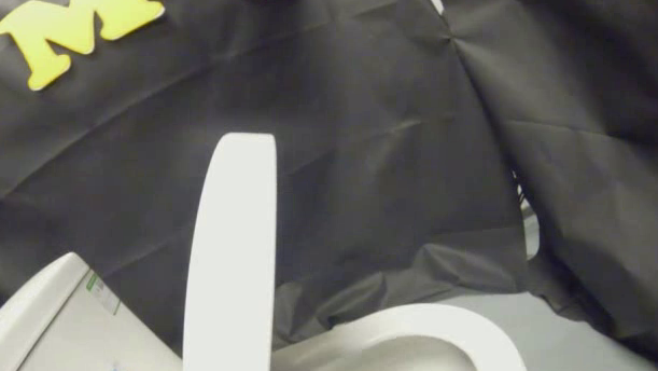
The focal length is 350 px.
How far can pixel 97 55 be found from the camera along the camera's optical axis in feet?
2.107

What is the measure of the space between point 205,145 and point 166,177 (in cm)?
13.4

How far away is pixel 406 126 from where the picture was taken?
3.112ft

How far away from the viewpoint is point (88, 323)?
1.036 ft

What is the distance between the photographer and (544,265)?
0.965 m

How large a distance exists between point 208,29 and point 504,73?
0.687 m

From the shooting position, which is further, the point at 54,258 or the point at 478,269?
the point at 478,269

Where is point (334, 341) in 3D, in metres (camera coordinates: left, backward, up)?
(-0.014, -0.455, -0.254)

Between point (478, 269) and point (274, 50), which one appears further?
point (478, 269)

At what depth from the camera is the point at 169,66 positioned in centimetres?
72.6

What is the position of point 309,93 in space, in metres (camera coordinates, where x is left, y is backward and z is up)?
(0.041, -0.868, 0.275)

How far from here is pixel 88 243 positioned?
0.752m

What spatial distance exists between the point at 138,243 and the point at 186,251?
13.9cm

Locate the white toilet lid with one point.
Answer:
(233,276)

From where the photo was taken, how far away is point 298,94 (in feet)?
2.821

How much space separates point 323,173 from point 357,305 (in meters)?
0.493

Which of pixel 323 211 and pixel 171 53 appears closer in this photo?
pixel 171 53

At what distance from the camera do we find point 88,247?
0.755 m
